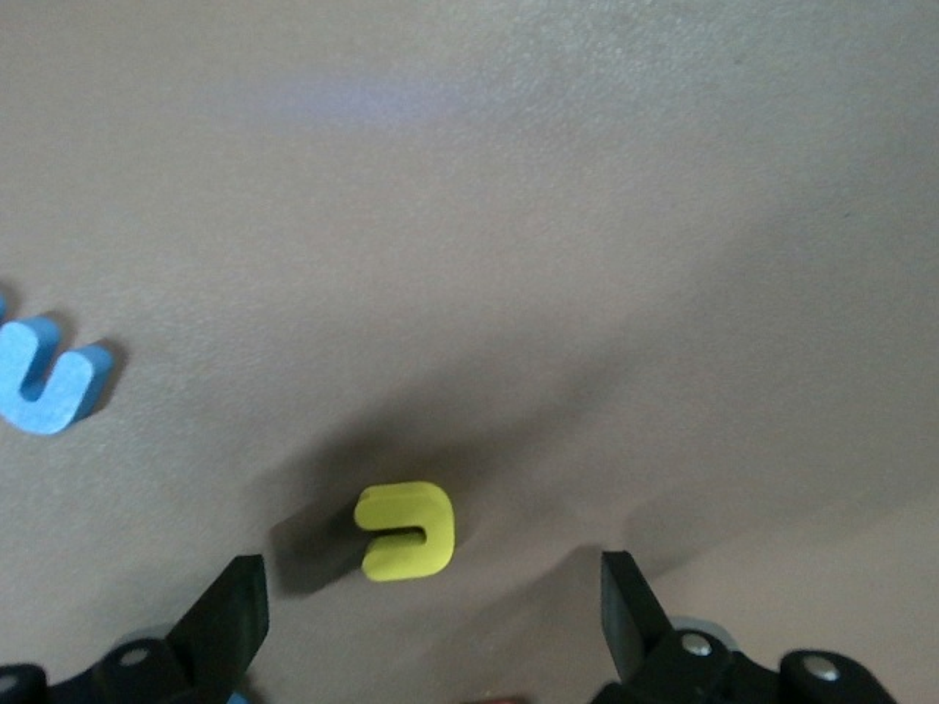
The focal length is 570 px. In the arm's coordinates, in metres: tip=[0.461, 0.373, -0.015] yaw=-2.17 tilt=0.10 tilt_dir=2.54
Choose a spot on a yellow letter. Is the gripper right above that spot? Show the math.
Yellow letter: at (407, 531)
Spot straight below the gripper: (435, 561)
Error right in the image ≈ -0.006 m
Error up in the image ≈ 0.016 m
Image right, in the arm's axes = (cos(yaw), sin(yaw)) = (cos(-2.17), sin(-2.17)) = (-0.564, -0.826)
Image up, in the arm's axes = (-sin(yaw), cos(yaw)) = (0.826, -0.564)
Move = error right × image right + error up × image up = -0.006 × (-0.564, -0.826) + 0.016 × (0.826, -0.564) = (0.017, -0.004) m
Target = tip + move = (0.461, 0.373) + (0.017, -0.004) = (0.478, 0.369) m
Distance to move = √(0.017² + (-0.004)²) = 0.017 m
Lined up (within 0.02 m)? 0.017 < 0.02, so yes
